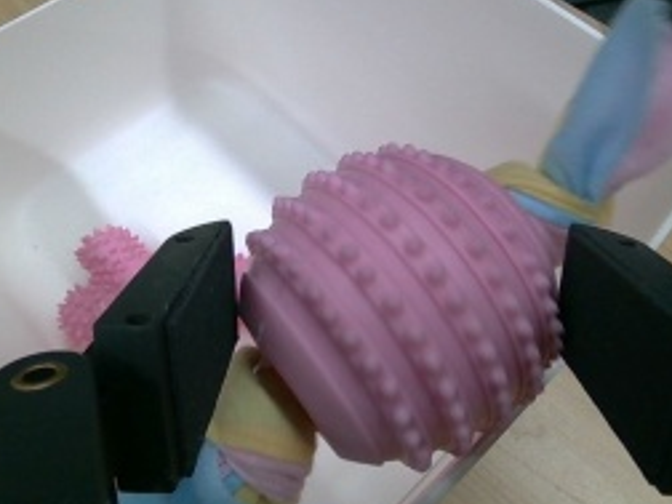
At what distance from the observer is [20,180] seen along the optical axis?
295mm

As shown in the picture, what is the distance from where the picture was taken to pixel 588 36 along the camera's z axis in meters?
0.162

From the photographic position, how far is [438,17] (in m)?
0.205

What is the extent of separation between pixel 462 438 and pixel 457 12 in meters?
0.157

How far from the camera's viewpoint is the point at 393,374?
0.084m

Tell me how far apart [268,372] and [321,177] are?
0.112ft

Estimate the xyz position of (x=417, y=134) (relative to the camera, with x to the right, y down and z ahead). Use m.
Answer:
(0.036, -0.051, 0.253)

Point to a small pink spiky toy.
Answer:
[105, 284]

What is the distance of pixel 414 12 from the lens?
0.213 metres

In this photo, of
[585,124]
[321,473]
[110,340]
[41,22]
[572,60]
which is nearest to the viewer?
[110,340]

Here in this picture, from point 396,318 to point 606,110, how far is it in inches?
2.10

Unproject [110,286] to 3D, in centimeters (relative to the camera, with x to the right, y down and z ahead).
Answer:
(-9.7, 1.5, 25.2)

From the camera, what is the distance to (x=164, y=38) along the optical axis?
1.028 ft

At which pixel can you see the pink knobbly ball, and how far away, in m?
(406, 300), 0.084 m

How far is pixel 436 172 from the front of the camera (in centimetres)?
9.5

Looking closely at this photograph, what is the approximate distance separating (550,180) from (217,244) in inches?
2.46

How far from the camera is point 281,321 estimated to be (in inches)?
3.54

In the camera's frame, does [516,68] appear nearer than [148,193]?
Yes
